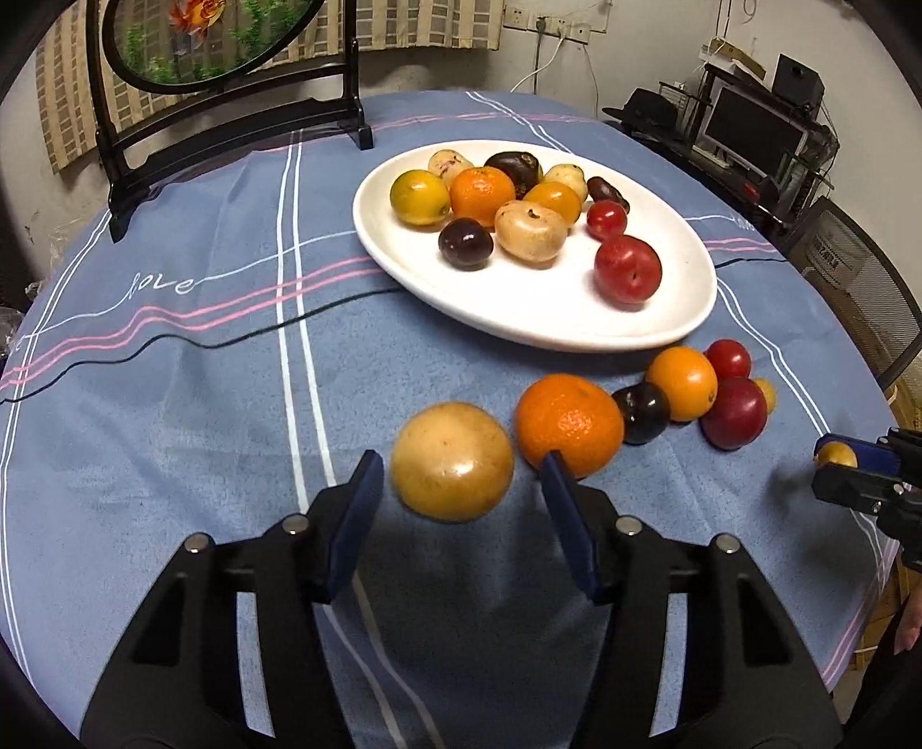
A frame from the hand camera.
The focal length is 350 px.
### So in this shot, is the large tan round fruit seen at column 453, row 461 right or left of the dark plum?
left

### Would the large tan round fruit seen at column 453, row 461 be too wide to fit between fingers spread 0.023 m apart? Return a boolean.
true

